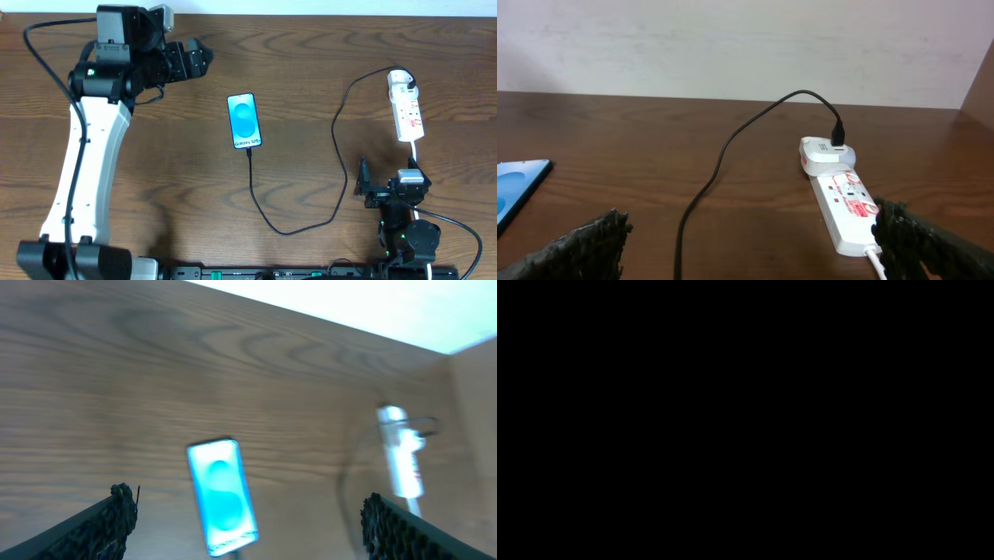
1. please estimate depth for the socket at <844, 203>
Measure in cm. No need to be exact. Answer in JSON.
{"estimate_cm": 30}
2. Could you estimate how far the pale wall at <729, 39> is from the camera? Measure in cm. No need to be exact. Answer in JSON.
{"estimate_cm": 55}
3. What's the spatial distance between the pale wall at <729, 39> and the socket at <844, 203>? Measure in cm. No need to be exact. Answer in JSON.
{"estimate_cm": 41}
